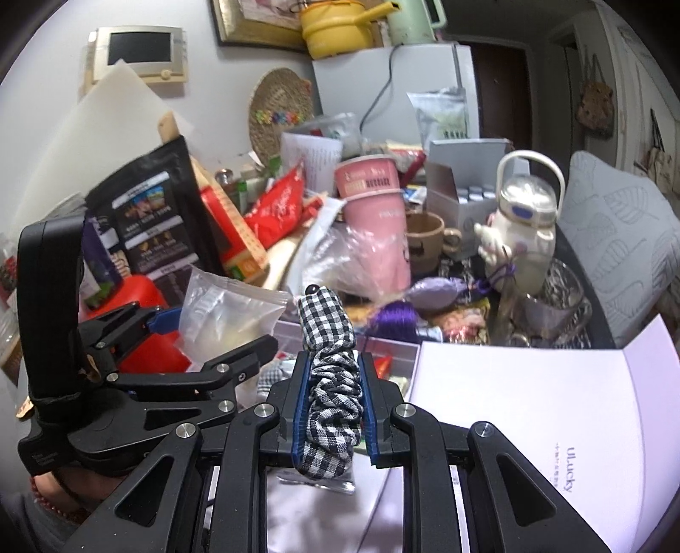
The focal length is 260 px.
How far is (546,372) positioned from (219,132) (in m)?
0.713

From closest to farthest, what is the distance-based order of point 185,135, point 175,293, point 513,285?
point 513,285 → point 175,293 → point 185,135

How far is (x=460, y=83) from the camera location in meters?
0.519

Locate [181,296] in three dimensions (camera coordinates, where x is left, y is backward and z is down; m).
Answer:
(0.189, -0.285, 0.008)

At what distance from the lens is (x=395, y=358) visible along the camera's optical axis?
23.7 cm

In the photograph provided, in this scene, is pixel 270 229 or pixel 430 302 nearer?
pixel 430 302

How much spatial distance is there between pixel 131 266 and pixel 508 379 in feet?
1.325

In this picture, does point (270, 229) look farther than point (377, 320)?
Yes

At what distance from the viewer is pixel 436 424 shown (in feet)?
0.227

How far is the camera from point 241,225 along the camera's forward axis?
0.291 meters

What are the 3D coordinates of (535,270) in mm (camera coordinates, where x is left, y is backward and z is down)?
(-249, -254, -24)

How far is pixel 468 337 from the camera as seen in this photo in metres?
0.240

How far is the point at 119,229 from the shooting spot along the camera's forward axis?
0.229m

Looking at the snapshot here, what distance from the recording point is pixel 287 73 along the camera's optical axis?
406mm

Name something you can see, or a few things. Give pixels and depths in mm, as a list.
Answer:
- black-and-white checked scrunchie (330, 374): 104 mm

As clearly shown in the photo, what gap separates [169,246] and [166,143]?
12.0cm

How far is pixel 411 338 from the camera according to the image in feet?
0.752

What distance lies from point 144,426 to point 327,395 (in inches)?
3.05
